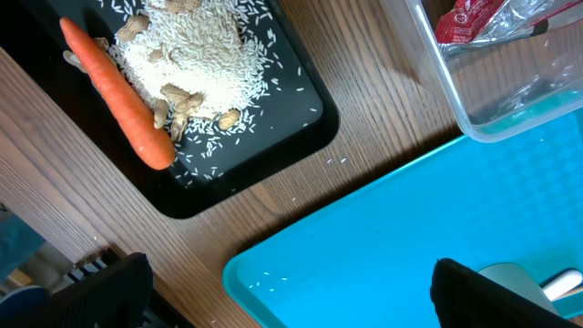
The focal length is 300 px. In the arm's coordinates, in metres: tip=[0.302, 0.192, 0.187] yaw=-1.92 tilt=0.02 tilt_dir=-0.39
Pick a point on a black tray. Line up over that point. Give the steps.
Black tray: pixel (294, 130)
Spot straight below the gripper: (291, 111)
Error right in the image ≈ 0.004 m
Error up in the image ≈ -0.019 m
Image right, in the arm's axes = (cos(yaw), sin(yaw)) = (cos(-1.92), sin(-1.92)) = (-0.342, -0.940)
Image up, in the arm's axes = (-sin(yaw), cos(yaw)) = (0.940, -0.342)
Move = error right × image right + error up × image up = 0.004 × (-0.342, -0.940) + (-0.019) × (0.940, -0.342) = (-0.019, 0.003) m
Target = tip + move = (0.302, 0.192) + (-0.019, 0.003) = (0.283, 0.195) m
Length of the move = √((-0.019)² + 0.003²) = 0.019 m
Already lined up (within 0.02 m)? 0.019 < 0.02, so yes
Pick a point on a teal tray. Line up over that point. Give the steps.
Teal tray: pixel (478, 205)
Spot straight below the gripper: (291, 111)
Error right in the image ≈ 0.199 m
Error up in the image ≈ -0.099 m
Image right, in the arm's axes = (cos(yaw), sin(yaw)) = (cos(-1.92), sin(-1.92)) = (-0.342, -0.940)
Image up, in the arm's axes = (-sin(yaw), cos(yaw)) = (0.940, -0.342)
Move = error right × image right + error up × image up = 0.199 × (-0.342, -0.940) + (-0.099) × (0.940, -0.342) = (-0.161, -0.153) m
Target = tip + move = (0.302, 0.192) + (-0.161, -0.153) = (0.141, 0.039) m
Length of the move = √((-0.161)² + (-0.153)²) = 0.222 m
Already lined up (within 0.02 m)? 0.222 ≥ 0.02, so no
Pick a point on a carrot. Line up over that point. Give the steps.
Carrot: pixel (150, 141)
Spot straight below the gripper: (291, 111)
Error right in the image ≈ -0.122 m
Error up in the image ≈ -0.021 m
Image right, in the arm's axes = (cos(yaw), sin(yaw)) = (cos(-1.92), sin(-1.92)) = (-0.342, -0.940)
Image up, in the arm's axes = (-sin(yaw), cos(yaw)) = (0.940, -0.342)
Move = error right × image right + error up × image up = -0.122 × (-0.342, -0.940) + (-0.021) × (0.940, -0.342) = (0.022, 0.122) m
Target = tip + move = (0.302, 0.192) + (0.022, 0.122) = (0.324, 0.314) m
Length of the move = √(0.022² + 0.122²) = 0.124 m
Already lined up (within 0.02 m)? 0.124 ≥ 0.02, so no
